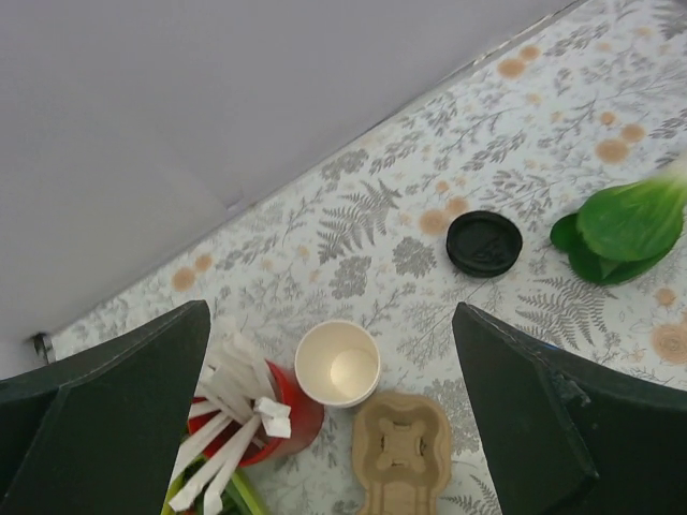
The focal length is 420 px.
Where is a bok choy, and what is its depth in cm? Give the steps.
Pixel: (626, 227)
Endpoints: (614, 186), (650, 267)
Size in pixels = √((650 − 614)² + (267 − 186)²) = 89 px
True size ≈ 10.4 cm
Depth = focal length × true size / size in pixels = 420 × 10.4 / 89 = 49.1 cm
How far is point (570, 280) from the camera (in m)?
0.529
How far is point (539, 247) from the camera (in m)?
0.553
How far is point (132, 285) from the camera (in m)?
0.673
